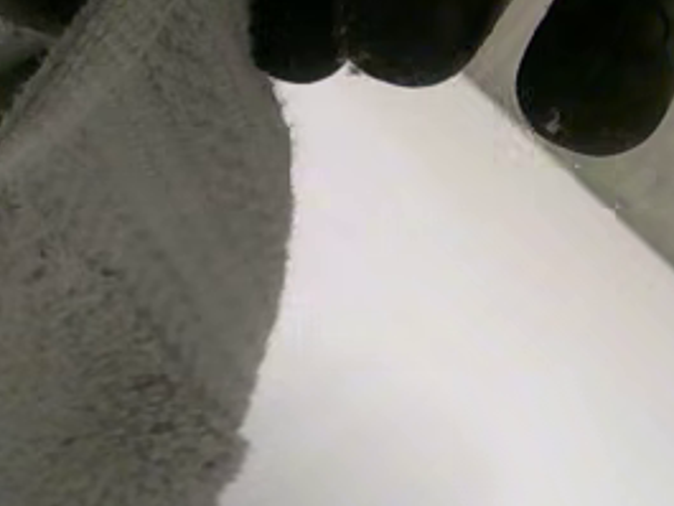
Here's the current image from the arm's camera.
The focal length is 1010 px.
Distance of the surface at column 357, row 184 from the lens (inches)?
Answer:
That's 20.9 inches.
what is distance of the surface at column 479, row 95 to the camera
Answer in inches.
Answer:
I'd say 28.3 inches.
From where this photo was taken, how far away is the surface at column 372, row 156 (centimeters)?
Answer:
56.4 centimeters.
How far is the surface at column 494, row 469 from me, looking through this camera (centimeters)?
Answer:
It's about 41.4 centimeters away.
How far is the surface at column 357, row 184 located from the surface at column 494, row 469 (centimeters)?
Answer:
I get 17.6 centimeters.
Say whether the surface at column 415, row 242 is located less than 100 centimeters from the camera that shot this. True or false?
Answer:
true
